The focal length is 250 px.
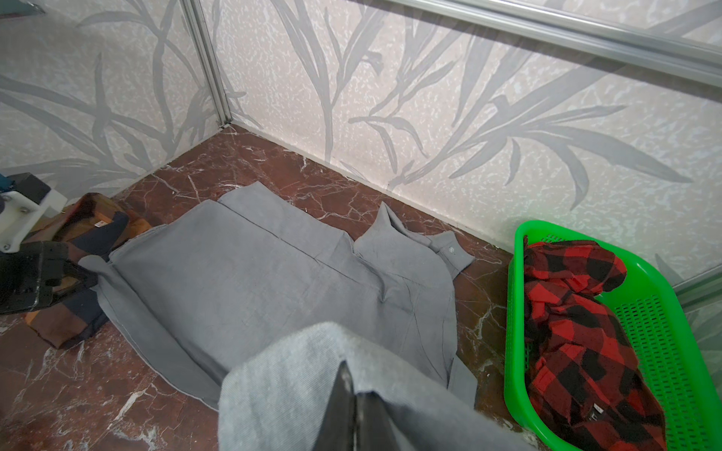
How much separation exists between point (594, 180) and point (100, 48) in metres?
1.014

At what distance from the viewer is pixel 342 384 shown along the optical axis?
3.11 inches

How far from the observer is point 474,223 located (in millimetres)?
640

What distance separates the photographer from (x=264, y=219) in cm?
58.9

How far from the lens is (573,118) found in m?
0.421

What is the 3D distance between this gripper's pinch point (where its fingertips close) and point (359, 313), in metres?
0.396

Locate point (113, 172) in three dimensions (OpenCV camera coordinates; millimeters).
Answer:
(-607, -132, 647)

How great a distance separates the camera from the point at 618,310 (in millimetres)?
503

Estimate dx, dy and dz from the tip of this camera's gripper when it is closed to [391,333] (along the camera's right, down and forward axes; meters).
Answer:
(0.074, 0.130, 0.367)

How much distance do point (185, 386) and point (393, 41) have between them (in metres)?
0.641

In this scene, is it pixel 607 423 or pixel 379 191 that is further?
pixel 379 191

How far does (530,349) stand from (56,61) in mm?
1027

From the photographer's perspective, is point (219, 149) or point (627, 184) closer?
point (627, 184)

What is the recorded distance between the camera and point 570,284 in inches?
19.53

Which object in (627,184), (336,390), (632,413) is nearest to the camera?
(336,390)

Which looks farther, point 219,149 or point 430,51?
point 219,149

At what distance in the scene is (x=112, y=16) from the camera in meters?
0.534

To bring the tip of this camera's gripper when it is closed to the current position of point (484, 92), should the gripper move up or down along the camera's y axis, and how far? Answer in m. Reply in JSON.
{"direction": "up", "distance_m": 0.280}

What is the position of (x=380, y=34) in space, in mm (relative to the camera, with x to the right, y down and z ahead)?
(55, -346, 486)

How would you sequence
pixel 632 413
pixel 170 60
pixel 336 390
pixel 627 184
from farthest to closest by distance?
pixel 170 60, pixel 627 184, pixel 632 413, pixel 336 390

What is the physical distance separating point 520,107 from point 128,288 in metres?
0.719

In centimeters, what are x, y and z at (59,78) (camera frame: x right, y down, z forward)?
(-58.0, -27.8, 50.4)

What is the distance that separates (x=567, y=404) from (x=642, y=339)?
0.221m

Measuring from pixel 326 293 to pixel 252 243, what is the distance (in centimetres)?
19.6

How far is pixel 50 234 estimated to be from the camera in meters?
0.453

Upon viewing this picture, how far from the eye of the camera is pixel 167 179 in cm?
64.1

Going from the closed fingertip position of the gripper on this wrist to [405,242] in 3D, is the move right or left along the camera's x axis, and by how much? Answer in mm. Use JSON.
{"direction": "right", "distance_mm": 104}
